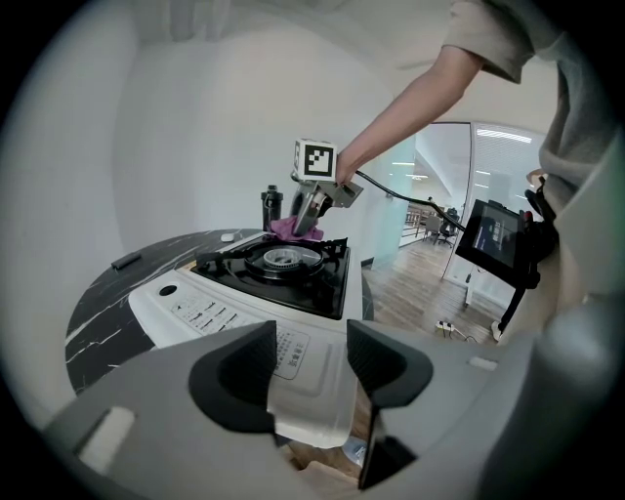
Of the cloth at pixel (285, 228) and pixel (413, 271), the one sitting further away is pixel (413, 271).
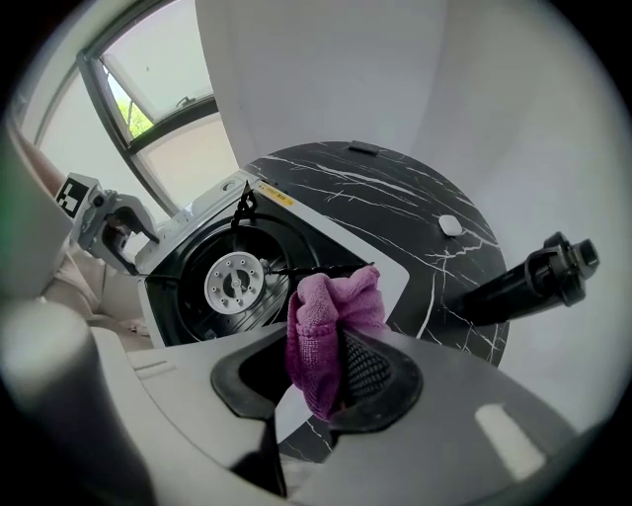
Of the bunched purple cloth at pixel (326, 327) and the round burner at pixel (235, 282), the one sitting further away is the round burner.
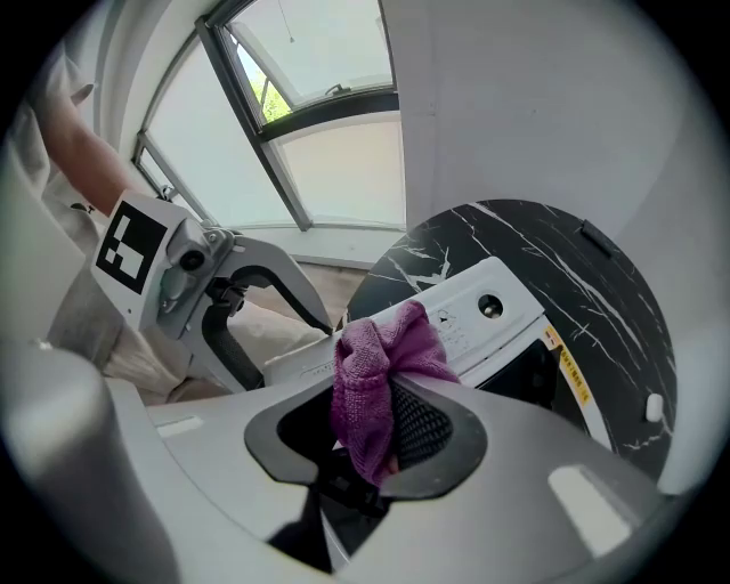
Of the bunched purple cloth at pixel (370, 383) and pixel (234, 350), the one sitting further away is pixel (234, 350).
